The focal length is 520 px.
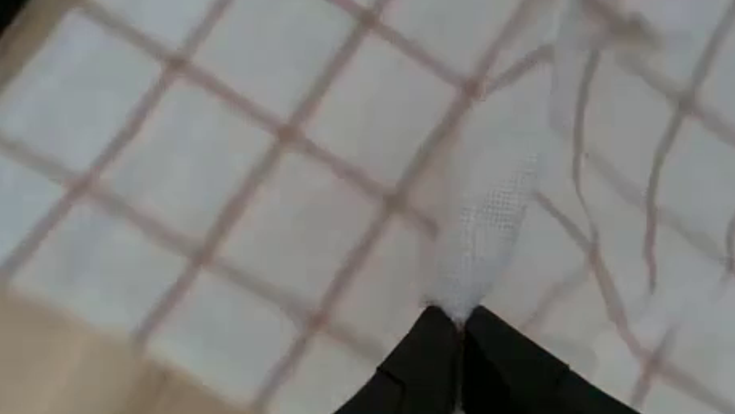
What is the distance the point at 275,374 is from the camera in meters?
0.241

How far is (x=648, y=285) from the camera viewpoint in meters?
0.251

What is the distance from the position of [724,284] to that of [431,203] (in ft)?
0.533

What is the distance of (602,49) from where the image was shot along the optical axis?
255mm

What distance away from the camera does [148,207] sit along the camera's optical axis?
23.9cm

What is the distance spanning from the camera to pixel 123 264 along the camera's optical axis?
0.779 ft

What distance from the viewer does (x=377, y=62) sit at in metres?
0.250

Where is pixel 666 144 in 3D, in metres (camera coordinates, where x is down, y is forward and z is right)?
(-0.032, 0.254, 0.152)

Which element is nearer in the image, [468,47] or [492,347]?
[492,347]

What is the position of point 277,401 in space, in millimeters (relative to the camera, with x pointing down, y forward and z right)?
(90, 240, -41)

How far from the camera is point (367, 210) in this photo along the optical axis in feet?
0.811

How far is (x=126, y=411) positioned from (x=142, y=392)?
11mm

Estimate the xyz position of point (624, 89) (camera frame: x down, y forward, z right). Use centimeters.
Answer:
(-5.9, 25.4, 12.9)

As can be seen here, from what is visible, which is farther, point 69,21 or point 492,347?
point 69,21

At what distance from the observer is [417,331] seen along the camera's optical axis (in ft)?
0.291

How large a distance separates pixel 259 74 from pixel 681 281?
0.760 ft

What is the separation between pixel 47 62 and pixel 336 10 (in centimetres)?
12.7

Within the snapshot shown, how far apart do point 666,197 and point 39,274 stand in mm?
296

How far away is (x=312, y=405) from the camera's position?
0.240 meters

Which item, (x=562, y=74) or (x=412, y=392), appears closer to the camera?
(x=412, y=392)

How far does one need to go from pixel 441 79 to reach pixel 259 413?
178mm
